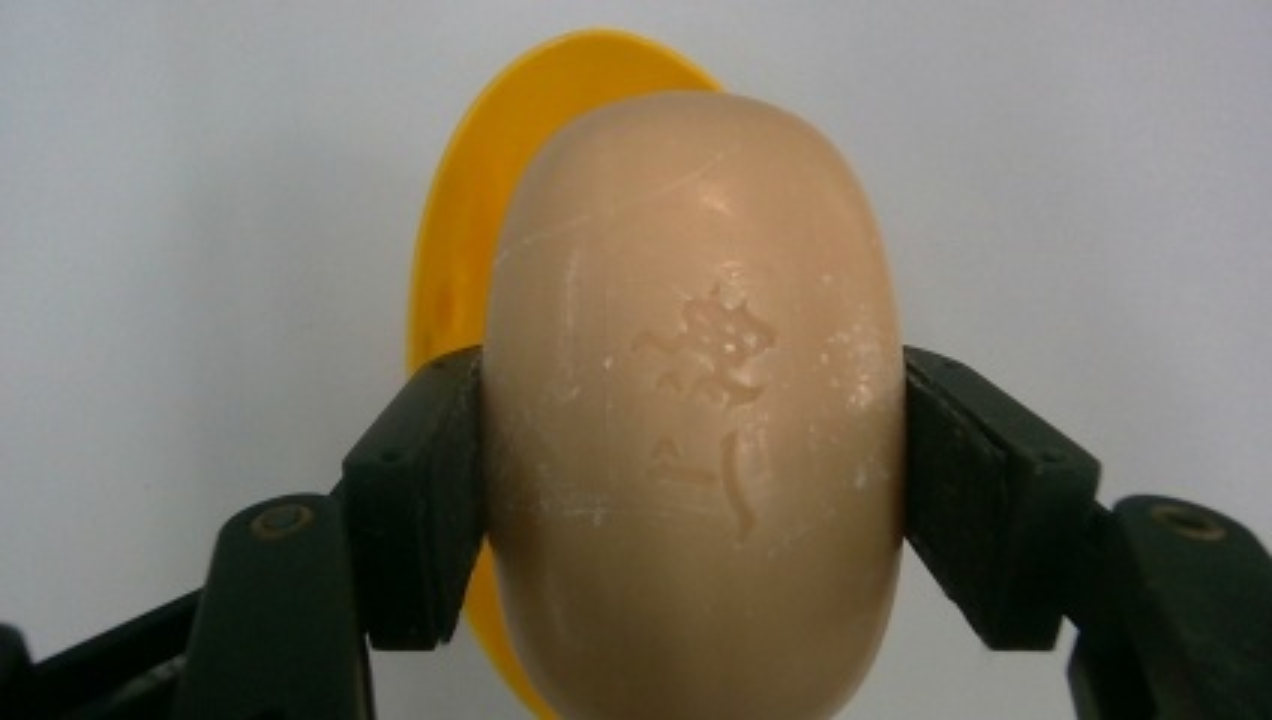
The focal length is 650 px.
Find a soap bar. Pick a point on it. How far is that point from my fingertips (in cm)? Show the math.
Where the fingertips would meet: pixel (686, 397), depth ~ 11.2 cm
Soap bar: pixel (694, 379), depth ~ 7.1 cm
Forward = object depth - fingertip depth = 7.1 - 11.2 = -4.1 cm
Right of the fingertips ~ -0.2 cm
Down from the fingertips ~ -0.4 cm
Distance = sqrt(forward**2 + right**2 + down**2) = sqrt((-4.1)**2 + (-0.2)**2 + (-0.4)**2) = 4.1 cm
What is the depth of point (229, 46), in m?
0.17
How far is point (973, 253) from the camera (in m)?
0.18
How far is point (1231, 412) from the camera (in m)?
0.18
